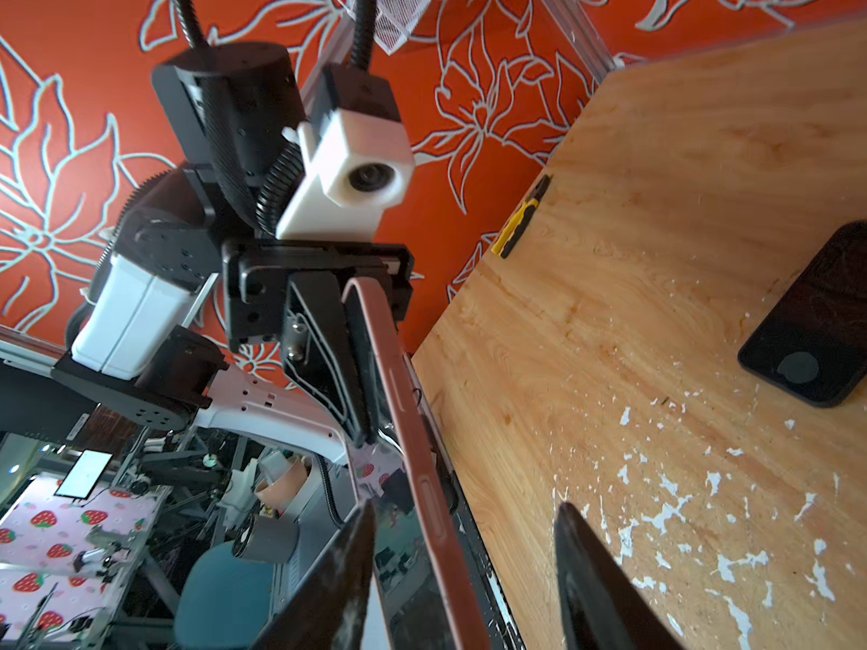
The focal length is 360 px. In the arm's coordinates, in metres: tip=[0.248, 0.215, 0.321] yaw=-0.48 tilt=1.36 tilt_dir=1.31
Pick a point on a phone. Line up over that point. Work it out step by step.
Phone: pixel (387, 387)
Going straight down, the gripper lands at: (786, 639)
Error right in the picture: about -0.031 m
Error up in the picture: about 0.051 m
Picture right, in the arm's axes = (cos(yaw), sin(yaw)) = (cos(-0.48), sin(-0.48)) = (0.887, -0.462)
Picture up, in the arm's axes = (-sin(yaw), cos(yaw)) = (0.462, 0.887)
Move = error right * picture right + error up * picture up = -0.031 * (0.887, -0.462) + 0.051 * (0.462, 0.887) = (-0.004, 0.060) m
Goal = tip + move = (0.248, 0.215) + (-0.004, 0.060) = (0.244, 0.275) m
Distance to move = sqrt((-0.004)^2 + 0.060^2) = 0.060 m
Already lined up (within 0.02 m)? 0.060 >= 0.02, so no
